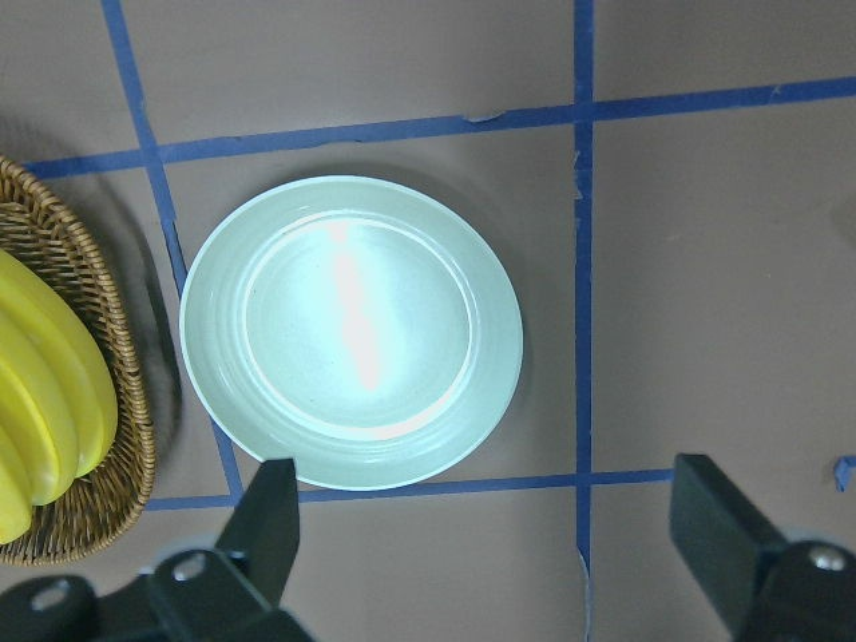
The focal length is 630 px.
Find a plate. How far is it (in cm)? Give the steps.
Location: (352, 331)
Endpoints: (181, 333), (522, 333)
Span in pixels = 522 − 181 = 341 px
Actual span ≈ 19.5 cm
Distance from the camera = focal length × actual span ÷ span in pixels = 630 × 19.5 ÷ 341 = 36.0 cm
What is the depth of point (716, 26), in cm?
31.5
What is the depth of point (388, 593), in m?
0.47
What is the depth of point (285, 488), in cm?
13.2
